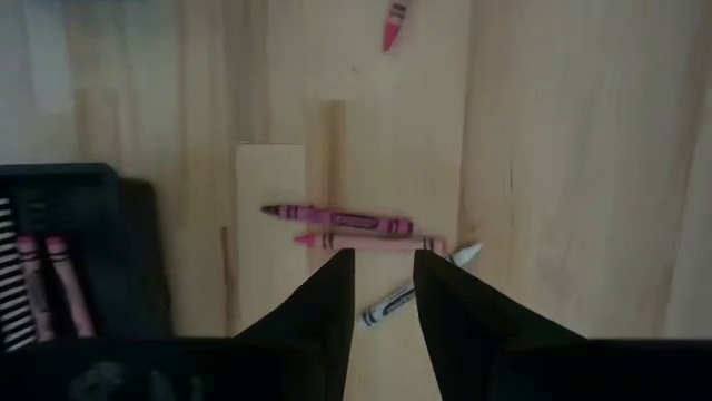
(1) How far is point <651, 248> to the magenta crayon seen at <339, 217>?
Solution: about 195 millimetres
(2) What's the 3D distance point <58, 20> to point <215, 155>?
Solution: about 114 millimetres
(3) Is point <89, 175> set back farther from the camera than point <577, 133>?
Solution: no
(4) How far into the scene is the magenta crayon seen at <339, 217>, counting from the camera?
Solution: about 216 millimetres
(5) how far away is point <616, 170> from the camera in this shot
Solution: about 214 millimetres
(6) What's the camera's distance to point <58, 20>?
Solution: about 203 millimetres
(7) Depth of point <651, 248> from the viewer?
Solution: about 223 millimetres
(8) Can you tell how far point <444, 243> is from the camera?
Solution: about 223 millimetres
